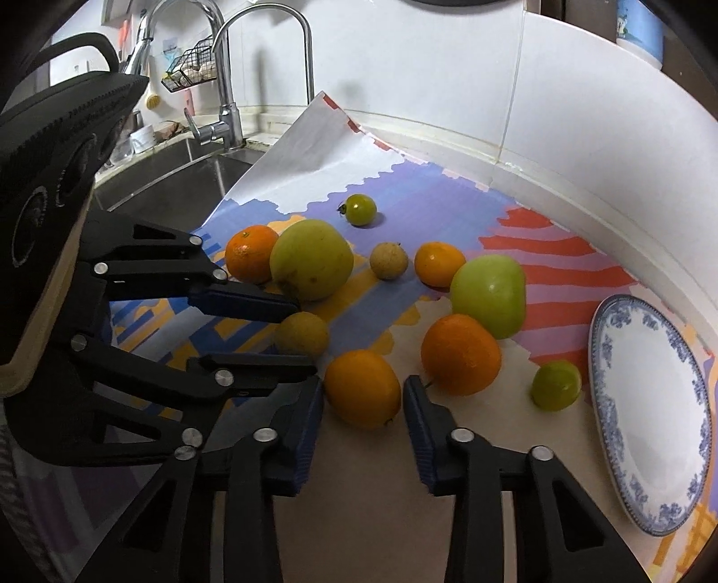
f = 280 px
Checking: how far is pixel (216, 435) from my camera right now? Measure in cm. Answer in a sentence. Measured from the camera, pixel (216, 435) is 11.6 cm away.
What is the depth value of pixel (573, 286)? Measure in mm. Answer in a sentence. Pixel (573, 286) appears at a camera distance of 192 mm.
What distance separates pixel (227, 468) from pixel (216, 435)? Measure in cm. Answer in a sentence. The distance from pixel (227, 468) to pixel (216, 435) is 6.6 cm.
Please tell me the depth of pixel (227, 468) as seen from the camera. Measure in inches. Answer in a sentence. Pixel (227, 468) lies at roughly 2.5 in from the camera.
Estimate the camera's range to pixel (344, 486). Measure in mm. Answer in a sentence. Seen from the camera, pixel (344, 486) lies at a depth of 105 mm.
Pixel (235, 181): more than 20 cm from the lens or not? Yes
